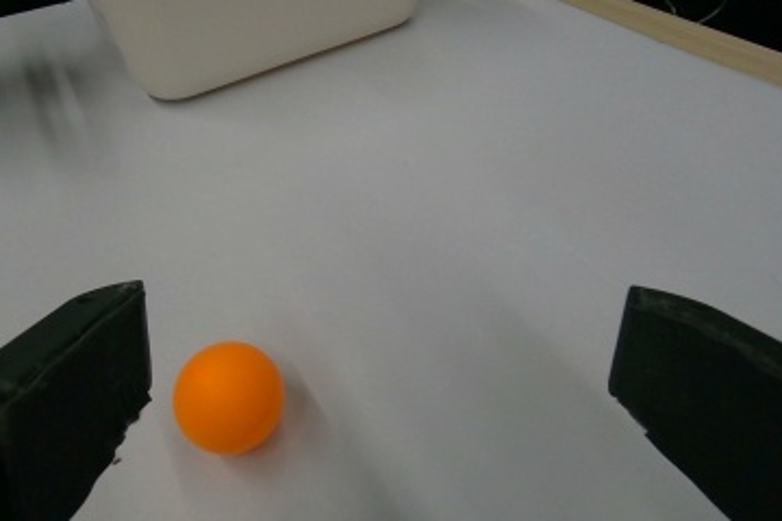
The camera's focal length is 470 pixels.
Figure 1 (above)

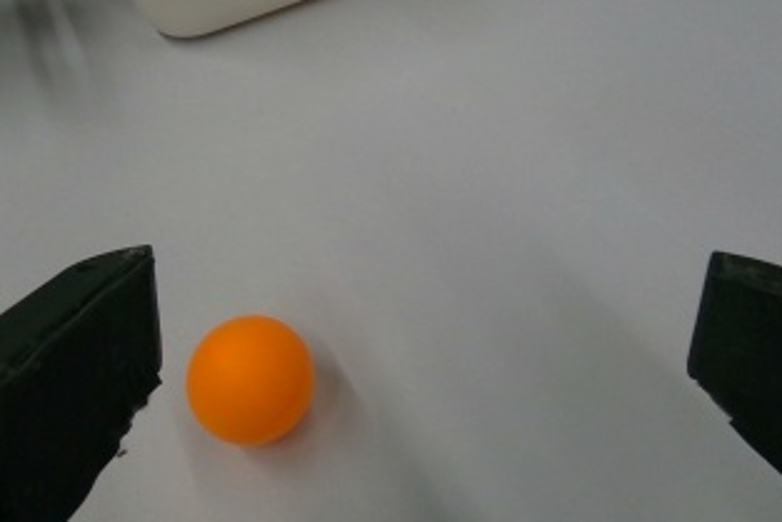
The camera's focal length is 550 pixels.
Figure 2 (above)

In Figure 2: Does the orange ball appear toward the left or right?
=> left
